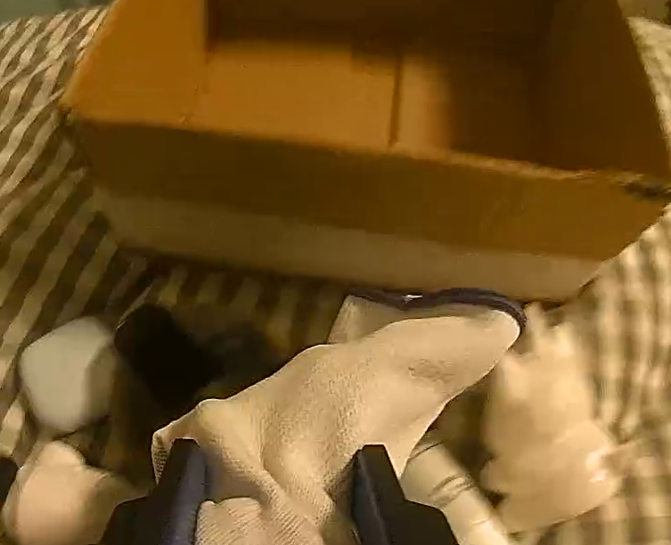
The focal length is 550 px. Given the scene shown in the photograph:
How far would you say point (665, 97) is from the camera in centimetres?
29.5

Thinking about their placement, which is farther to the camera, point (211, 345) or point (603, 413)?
point (603, 413)

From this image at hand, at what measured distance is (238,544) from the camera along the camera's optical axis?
0.323ft

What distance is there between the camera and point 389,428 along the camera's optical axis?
0.419ft

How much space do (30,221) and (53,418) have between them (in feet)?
0.311

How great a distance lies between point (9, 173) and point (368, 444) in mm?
240

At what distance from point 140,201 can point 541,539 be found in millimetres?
183

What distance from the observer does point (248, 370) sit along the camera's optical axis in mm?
175

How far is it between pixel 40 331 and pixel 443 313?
0.171 meters

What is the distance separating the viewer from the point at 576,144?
0.766ft

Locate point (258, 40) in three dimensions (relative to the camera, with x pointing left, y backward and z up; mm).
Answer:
(42, -298, 137)

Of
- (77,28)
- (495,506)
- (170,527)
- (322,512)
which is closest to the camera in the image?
(170,527)

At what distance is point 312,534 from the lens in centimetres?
10.1

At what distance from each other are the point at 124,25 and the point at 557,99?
0.688ft

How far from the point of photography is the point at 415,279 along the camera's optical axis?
0.687ft

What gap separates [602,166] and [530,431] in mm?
114

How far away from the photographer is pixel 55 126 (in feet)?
0.882

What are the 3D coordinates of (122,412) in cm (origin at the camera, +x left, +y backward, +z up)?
(7.9, -18.8, -5.2)

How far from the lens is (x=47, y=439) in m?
0.195

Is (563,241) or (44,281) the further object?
(44,281)

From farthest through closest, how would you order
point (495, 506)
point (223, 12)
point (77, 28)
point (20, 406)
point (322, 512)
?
point (77, 28)
point (223, 12)
point (20, 406)
point (495, 506)
point (322, 512)

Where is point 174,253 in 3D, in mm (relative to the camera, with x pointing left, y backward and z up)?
(65, -215, 8)

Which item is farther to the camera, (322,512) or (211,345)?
(211,345)
